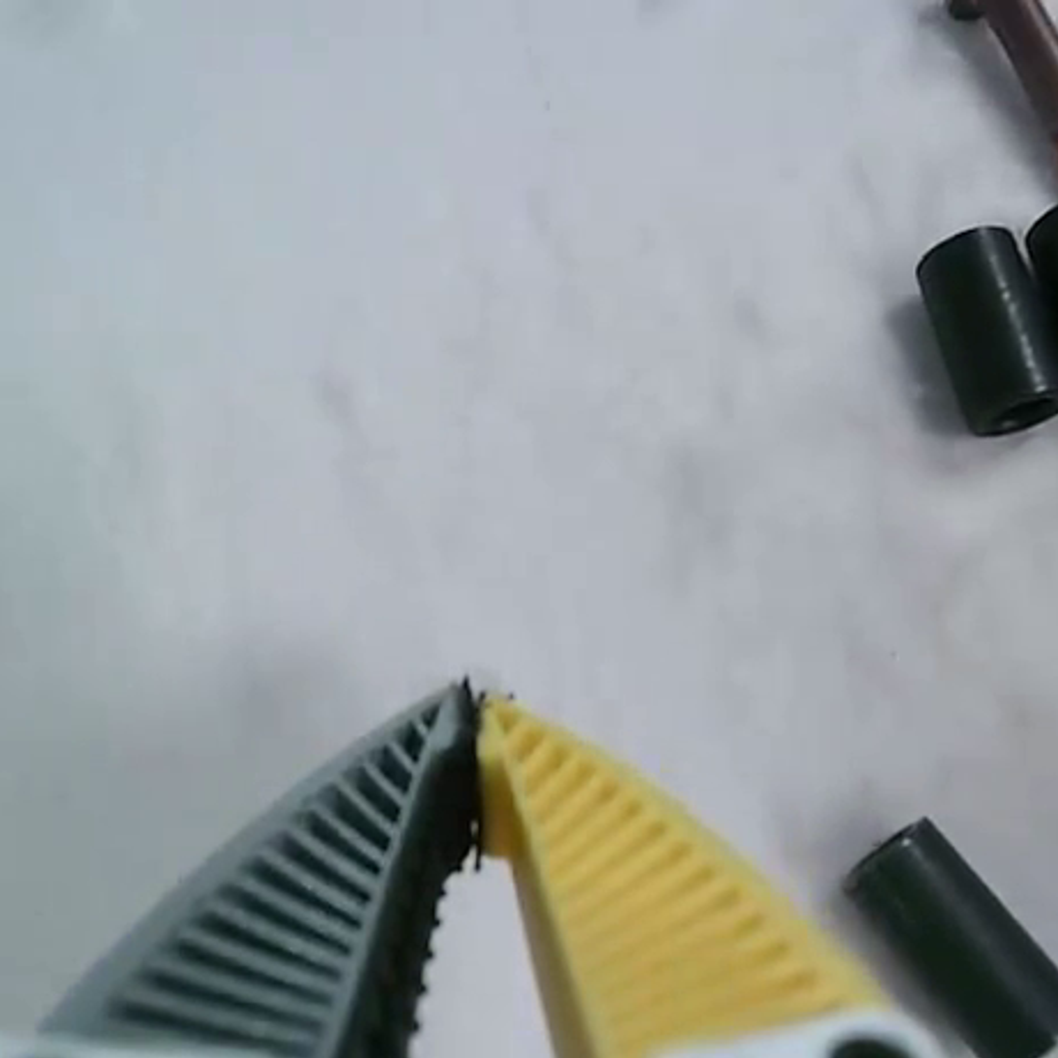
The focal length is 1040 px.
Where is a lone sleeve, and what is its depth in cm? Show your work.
Pixel: (957, 944)
Endpoints: (921, 985), (1007, 912)
Span in the image = sqrt((1007 - 921)^2 + (985 - 912)^2) = 113 px
True span ≈ 1.7 cm
Depth = focal length * true span / span in the image = 1040 * 1.7 / 113 = 15.6 cm
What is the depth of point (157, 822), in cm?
18.7
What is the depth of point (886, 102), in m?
0.215
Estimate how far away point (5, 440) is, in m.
0.217
